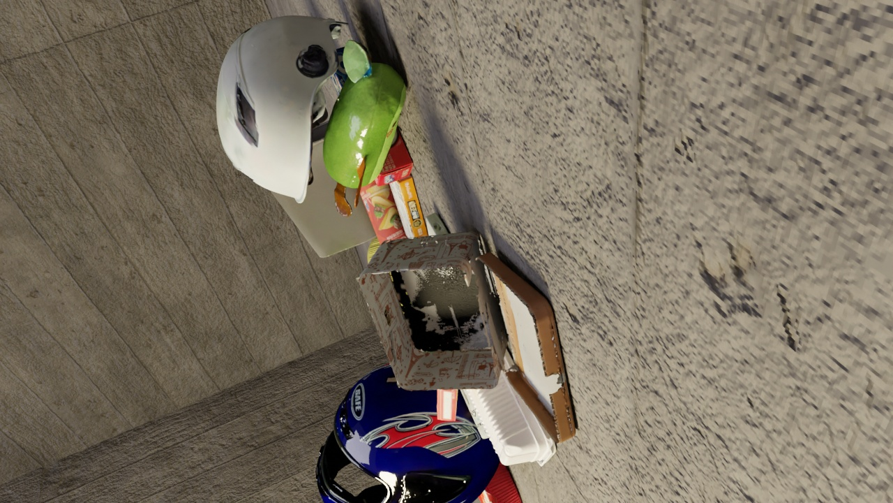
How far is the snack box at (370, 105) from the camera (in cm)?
95.6
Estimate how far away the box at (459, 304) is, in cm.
70.6
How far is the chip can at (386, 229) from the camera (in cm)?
115.0
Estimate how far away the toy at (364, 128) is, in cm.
83.7
